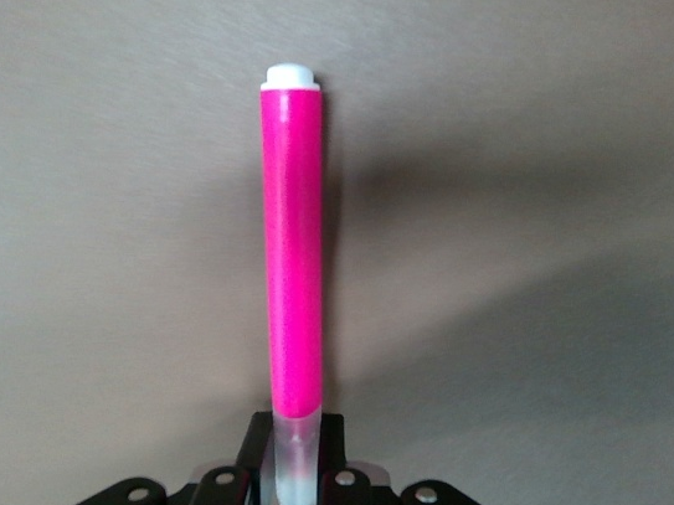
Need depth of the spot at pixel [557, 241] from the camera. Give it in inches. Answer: 5.6 in
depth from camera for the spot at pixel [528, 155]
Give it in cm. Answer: 13.4 cm
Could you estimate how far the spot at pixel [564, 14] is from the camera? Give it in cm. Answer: 12.2 cm
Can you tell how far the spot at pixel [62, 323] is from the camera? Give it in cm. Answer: 16.4 cm
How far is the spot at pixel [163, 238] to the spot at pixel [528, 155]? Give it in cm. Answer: 11.1 cm
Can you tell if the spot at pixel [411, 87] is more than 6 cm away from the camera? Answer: Yes
